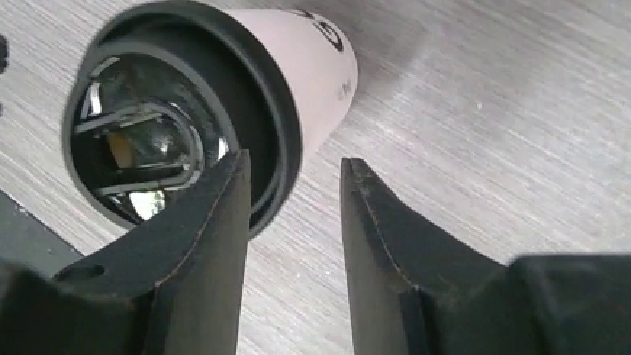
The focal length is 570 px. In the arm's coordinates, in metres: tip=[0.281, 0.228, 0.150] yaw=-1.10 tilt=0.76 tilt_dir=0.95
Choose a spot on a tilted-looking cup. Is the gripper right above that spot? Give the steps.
Tilted-looking cup: at (308, 65)
Going straight down, the gripper lands at: (409, 83)
Gap right in the picture ≈ -0.020 m
Gap up in the picture ≈ 0.018 m
Picture right, in the arm's axes = (cos(yaw), sin(yaw)) = (cos(-1.10), sin(-1.10)) = (0.454, -0.891)
Picture up, in the arm's axes = (-sin(yaw), cos(yaw)) = (0.891, 0.454)
Move = gap right · picture right + gap up · picture up = -0.020 · (0.454, -0.891) + 0.018 · (0.891, 0.454) = (0.007, 0.026) m
Target = tip + move = (0.281, 0.228) + (0.007, 0.026) = (0.288, 0.254) m
Distance to move = √(0.007² + 0.026²) = 0.027 m
Lined up (within 0.02 m)? 0.027 ≥ 0.02, so no
